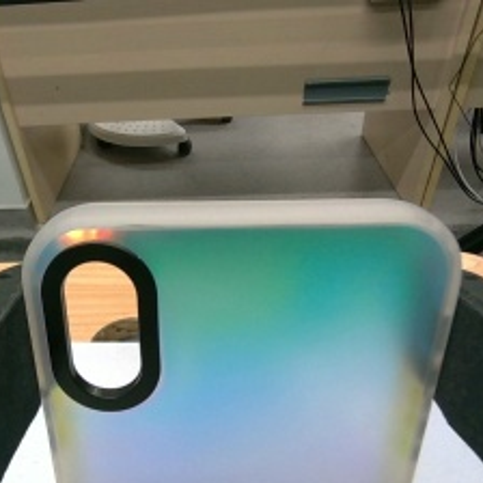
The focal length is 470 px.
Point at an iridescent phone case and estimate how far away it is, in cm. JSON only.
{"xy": [264, 421], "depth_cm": 7.8}
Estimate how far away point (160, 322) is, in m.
0.070
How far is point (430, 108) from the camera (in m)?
1.204
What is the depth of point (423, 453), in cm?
19.7
